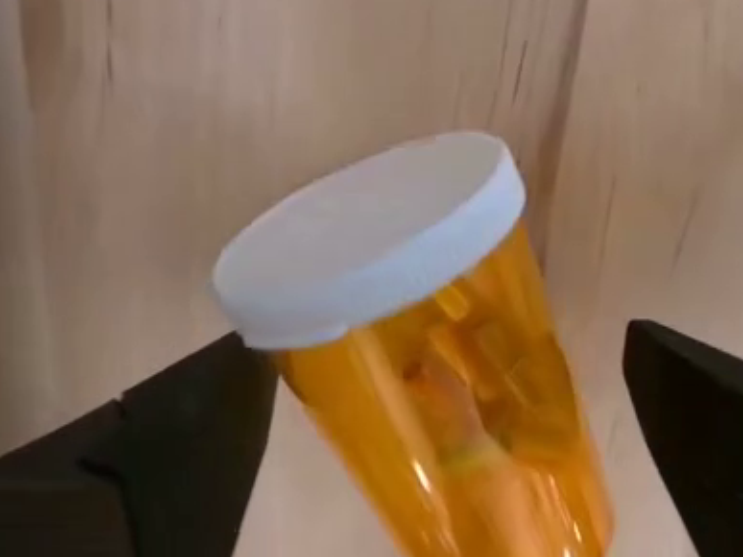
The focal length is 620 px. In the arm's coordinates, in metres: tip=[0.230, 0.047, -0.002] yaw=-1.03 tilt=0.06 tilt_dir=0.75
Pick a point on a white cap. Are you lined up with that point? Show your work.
White cap: at (390, 225)
Where the gripper would land: (459, 343)
Gap right in the image ~ -0.012 m
Gap up in the image ~ 0.027 m
Image right, in the arm's axes = (cos(yaw), sin(yaw)) = (cos(-1.03), sin(-1.03)) = (0.515, -0.857)
Image up, in the arm's axes = (-sin(yaw), cos(yaw)) = (0.857, 0.515)
Move = gap right * image right + gap up * image up = -0.012 * (0.515, -0.857) + 0.027 * (0.857, 0.515) = (0.017, 0.024) m
New position = tip + move = (0.230, 0.047) + (0.017, 0.024) = (0.247, 0.071) m
Distance to move = sqrt(0.017**2 + 0.024**2) = 0.029 m
Lined up (within 0.02 m)? 0.029 >= 0.02, so no
